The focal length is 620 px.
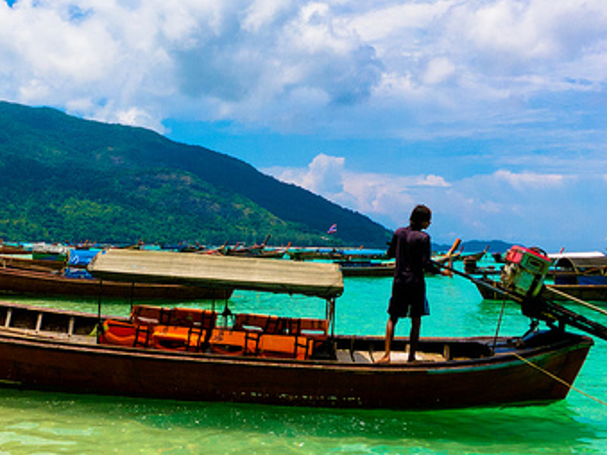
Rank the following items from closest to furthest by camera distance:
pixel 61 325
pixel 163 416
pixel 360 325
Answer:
pixel 163 416 < pixel 61 325 < pixel 360 325

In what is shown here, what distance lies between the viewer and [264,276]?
1066 centimetres

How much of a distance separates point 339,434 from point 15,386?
17.8 ft

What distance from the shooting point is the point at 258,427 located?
33.0 feet

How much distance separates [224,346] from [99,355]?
2.31 metres

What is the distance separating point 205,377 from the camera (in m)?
10.2

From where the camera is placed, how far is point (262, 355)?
10984 millimetres

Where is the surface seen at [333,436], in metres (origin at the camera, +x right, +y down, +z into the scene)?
(0.40, 3.19, 9.99)

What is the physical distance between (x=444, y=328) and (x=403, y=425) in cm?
1580

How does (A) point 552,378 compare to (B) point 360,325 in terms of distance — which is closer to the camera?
(A) point 552,378

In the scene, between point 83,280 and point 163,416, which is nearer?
point 163,416

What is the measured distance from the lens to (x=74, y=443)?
8.50 metres

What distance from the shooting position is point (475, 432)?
430 inches

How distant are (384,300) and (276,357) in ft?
92.2

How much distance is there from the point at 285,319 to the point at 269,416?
2474 mm

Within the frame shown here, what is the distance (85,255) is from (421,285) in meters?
26.7

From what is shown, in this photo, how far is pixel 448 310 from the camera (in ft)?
112

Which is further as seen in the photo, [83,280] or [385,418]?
[83,280]

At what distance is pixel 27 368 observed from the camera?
10.0 m

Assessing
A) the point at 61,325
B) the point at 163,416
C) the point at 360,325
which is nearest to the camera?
the point at 163,416

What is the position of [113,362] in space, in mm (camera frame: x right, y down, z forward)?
(-3135, 2230, 10012)

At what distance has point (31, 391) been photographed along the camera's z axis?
34.1 ft

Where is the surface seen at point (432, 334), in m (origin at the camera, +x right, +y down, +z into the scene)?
(4.43, 3.77, 23.70)
